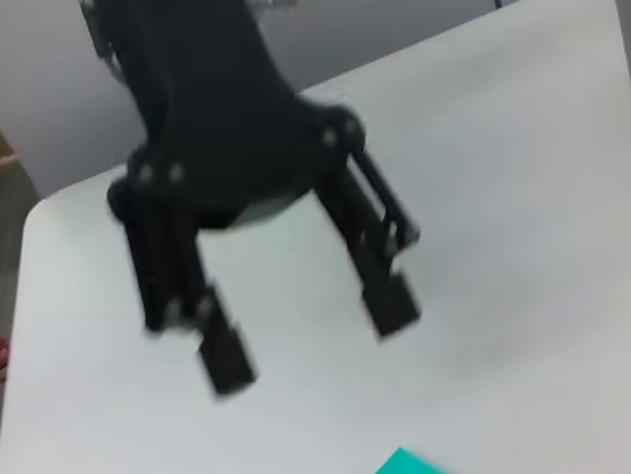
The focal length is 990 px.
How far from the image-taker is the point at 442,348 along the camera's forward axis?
1.536ft

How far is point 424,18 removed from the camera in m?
0.736

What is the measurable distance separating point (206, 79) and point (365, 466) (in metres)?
0.188

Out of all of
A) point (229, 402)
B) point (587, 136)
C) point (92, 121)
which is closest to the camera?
point (229, 402)

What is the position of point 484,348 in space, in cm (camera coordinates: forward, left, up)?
(46.0, -7.7, -5.1)

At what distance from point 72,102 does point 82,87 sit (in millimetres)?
15

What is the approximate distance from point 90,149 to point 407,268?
1.103ft

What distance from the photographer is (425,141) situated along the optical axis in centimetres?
60.7

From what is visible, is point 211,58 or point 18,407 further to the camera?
point 18,407

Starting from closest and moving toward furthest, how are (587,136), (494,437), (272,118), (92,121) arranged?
(272,118)
(494,437)
(587,136)
(92,121)

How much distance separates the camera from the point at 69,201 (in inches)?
27.55

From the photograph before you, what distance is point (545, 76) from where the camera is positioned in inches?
24.29

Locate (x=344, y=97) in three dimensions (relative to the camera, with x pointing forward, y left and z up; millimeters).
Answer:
(681, -20, 96)

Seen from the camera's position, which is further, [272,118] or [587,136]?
[587,136]

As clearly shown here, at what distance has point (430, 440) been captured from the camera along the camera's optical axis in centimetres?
42.9

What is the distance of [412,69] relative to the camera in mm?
679

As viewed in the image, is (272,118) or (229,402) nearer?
(272,118)

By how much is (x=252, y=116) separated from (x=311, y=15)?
15.79 inches

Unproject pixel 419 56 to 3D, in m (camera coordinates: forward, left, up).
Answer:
(0.690, -0.071, 0.125)

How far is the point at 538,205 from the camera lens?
525mm

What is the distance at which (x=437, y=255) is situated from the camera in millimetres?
521

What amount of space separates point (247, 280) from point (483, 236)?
0.133 metres

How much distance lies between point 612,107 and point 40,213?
390 mm
